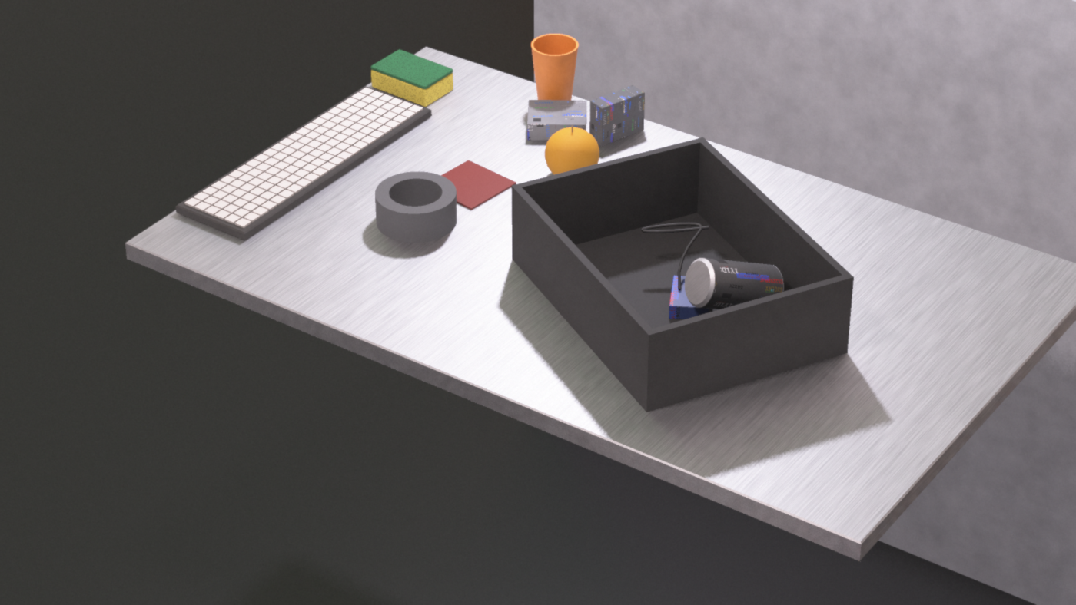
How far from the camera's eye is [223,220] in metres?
3.50

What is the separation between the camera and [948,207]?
12.871ft

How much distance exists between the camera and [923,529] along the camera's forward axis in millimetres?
4278

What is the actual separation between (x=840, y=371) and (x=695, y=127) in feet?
3.31

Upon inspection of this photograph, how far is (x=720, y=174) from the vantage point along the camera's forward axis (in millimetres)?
3443

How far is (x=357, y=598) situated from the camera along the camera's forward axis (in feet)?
13.86

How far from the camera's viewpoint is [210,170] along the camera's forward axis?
540.4 centimetres

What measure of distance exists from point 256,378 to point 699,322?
1.82m

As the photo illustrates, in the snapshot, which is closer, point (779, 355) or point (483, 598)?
point (779, 355)

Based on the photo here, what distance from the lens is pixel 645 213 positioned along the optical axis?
137.74 inches

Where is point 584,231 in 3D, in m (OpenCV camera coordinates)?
(0.065, -0.100, 3.465)

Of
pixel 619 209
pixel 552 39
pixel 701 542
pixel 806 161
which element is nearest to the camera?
pixel 619 209

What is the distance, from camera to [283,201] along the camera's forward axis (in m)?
3.55

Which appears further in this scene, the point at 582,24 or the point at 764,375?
the point at 582,24

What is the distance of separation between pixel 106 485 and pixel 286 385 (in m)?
0.43

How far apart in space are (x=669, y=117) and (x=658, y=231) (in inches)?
32.20

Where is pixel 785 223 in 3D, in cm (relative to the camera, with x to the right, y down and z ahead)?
(33.1, -10.6, 330.3)
